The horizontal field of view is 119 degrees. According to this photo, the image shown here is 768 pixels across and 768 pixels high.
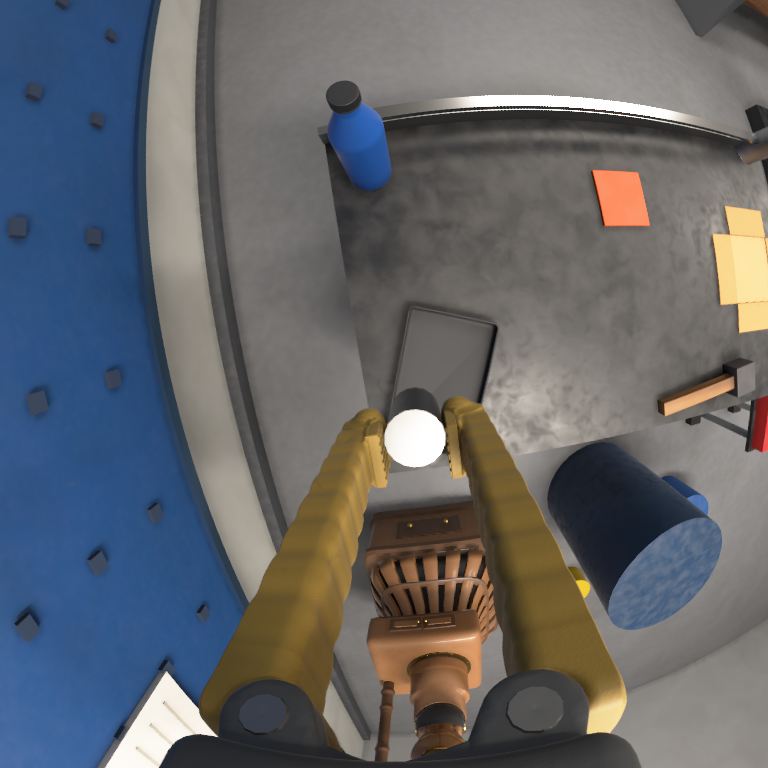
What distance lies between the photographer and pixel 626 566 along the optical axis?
837 millimetres

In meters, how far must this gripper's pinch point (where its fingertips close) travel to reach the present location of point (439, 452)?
0.02

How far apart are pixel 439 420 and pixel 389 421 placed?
29 millimetres

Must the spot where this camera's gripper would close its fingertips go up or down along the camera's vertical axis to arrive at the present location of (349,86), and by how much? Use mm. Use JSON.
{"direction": "up", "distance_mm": 326}

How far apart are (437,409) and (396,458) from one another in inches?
1.74

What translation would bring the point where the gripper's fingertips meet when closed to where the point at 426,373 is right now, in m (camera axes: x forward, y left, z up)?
(0.342, -0.046, 0.049)

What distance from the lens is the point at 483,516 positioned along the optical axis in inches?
4.71

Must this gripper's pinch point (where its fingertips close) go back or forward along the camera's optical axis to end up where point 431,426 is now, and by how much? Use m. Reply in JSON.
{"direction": "back", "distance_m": 0.019}

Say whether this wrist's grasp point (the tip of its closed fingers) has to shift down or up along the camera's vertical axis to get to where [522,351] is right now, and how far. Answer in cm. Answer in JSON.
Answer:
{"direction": "up", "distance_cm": 8.4}

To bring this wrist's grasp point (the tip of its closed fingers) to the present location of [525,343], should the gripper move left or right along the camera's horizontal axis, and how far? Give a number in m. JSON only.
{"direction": "right", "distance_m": 0.204}

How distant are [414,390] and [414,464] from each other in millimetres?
61

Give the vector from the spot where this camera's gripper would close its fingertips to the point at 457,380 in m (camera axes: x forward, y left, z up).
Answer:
(0.340, -0.095, 0.038)

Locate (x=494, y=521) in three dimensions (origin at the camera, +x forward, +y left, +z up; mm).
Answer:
(103, -33, -41)

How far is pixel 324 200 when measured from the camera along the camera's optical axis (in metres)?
1.36

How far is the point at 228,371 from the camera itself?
1446mm

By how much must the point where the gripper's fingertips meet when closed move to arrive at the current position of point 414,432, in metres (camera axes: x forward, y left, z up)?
(-0.018, 0.002, 0.005)

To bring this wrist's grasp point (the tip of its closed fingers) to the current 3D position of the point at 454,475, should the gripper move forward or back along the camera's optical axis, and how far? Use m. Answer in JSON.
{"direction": "back", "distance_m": 0.034}

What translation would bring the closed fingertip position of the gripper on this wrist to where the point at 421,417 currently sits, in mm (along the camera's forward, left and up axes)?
(-20, -1, 14)

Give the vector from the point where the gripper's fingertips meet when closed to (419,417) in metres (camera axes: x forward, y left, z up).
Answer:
(-0.020, 0.000, 0.014)

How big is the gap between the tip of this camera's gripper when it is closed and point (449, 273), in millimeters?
379
